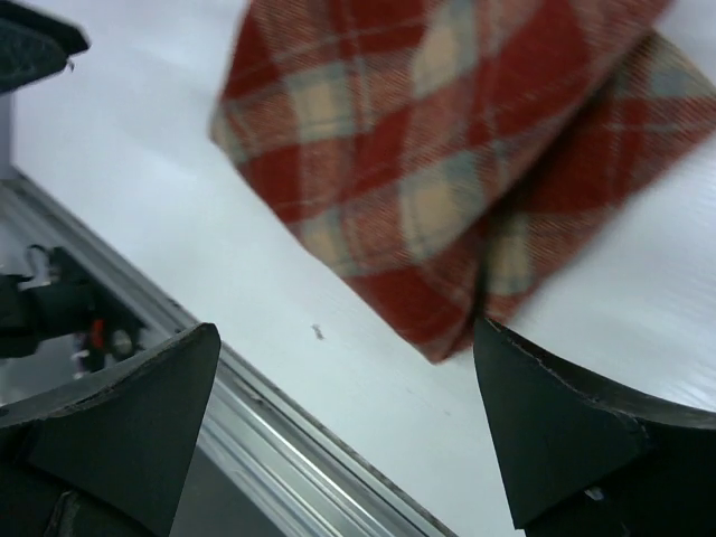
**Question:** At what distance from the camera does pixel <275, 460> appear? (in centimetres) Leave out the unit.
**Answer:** 39.7

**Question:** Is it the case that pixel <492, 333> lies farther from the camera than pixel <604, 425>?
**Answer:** yes

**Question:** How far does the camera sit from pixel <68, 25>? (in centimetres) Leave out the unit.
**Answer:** 24.9

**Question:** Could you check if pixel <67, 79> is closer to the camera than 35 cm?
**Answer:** no

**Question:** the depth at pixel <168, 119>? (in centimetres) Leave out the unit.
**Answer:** 40.9

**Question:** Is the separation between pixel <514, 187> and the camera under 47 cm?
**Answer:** yes

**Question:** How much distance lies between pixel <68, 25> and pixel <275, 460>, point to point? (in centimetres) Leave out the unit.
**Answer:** 35.5

